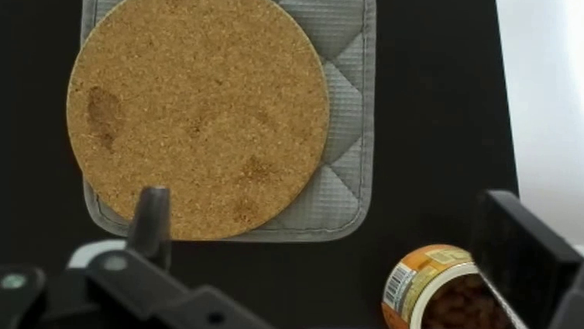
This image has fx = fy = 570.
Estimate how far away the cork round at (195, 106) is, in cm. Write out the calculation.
Physical size ≈ 18.0 cm
Opposite edges: (77, 57), (319, 159)
Size in the image = sqrt((319 - 77)^2 + (159 - 57)^2) = 263 px
Depth = focal length * physical size / size in the image = 570 * 18.0 / 263 = 39.0 cm
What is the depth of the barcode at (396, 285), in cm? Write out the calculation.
Physical size ≈ 2.8 cm
Opposite edges: (389, 304), (405, 266)
Size in the image = sqrt((405 - 389)^2 + (304 - 266)^2) = 41 px
Depth = focal length * physical size / size in the image = 570 * 2.8 / 41 = 38.9 cm
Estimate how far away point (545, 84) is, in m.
0.514
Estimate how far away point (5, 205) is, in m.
0.409
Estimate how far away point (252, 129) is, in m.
0.389
